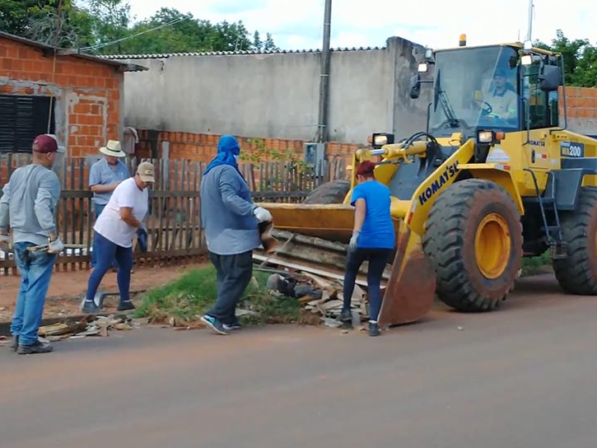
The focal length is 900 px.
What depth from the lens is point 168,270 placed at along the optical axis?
496 inches

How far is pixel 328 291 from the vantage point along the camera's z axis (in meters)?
9.46

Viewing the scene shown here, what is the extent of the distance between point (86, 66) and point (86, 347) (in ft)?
33.3

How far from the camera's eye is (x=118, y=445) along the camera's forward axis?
206 inches

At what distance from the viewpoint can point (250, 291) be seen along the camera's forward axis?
30.6ft

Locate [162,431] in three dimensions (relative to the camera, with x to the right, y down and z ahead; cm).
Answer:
(-82, 125, 546)

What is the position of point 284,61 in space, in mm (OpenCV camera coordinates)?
(-326, -3783, 20961)

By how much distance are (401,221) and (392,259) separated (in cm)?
39

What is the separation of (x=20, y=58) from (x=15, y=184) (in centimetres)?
924

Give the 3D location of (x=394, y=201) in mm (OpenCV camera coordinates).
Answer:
(1063, -250, 9943)

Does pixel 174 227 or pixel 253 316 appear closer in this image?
pixel 253 316

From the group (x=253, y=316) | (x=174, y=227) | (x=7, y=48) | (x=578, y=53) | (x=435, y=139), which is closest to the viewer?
(x=253, y=316)

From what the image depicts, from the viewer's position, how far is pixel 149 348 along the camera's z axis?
773cm

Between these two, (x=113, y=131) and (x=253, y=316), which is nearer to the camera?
(x=253, y=316)

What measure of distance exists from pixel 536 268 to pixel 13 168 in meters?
7.62

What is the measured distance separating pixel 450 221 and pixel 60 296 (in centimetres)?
446

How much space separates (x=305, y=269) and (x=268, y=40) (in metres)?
41.4

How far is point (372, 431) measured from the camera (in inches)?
217

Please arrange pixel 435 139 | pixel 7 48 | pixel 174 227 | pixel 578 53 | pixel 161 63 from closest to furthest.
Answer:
pixel 435 139, pixel 174 227, pixel 7 48, pixel 161 63, pixel 578 53

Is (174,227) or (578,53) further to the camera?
(578,53)

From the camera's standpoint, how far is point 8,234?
7.67m

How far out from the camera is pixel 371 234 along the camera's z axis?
27.5 feet

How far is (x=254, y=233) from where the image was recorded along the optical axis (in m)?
8.40
